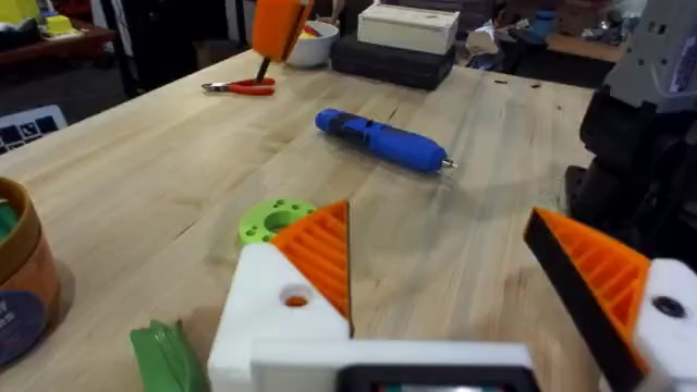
(1) The blue screwdriver at (x=381, y=139) less wide than 8 cm? Reply YES or NO.
Solution: YES
(2) Roughly how long would you say the blue screwdriver at (x=381, y=139) is? [cm] A rough figure will do. Tell me briefly.
Solution: 21 cm or so.
(3) Find the depth of the blue screwdriver at (x=381, y=139). [cm] A rough figure will do. Tell me briefly.
Solution: It's 54 cm away.
